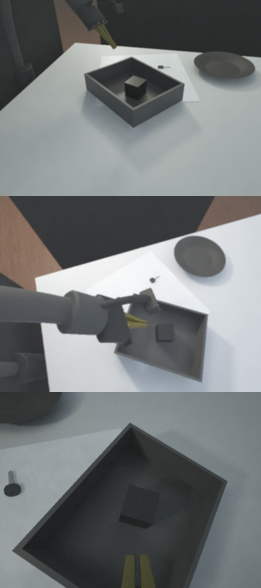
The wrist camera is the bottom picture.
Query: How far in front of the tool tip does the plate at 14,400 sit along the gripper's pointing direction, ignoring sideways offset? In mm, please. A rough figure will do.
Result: Roughly 275mm.
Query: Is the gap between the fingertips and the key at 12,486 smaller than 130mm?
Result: No
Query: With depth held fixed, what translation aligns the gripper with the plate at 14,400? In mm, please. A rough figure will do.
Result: 245mm left and 156mm up should do it.
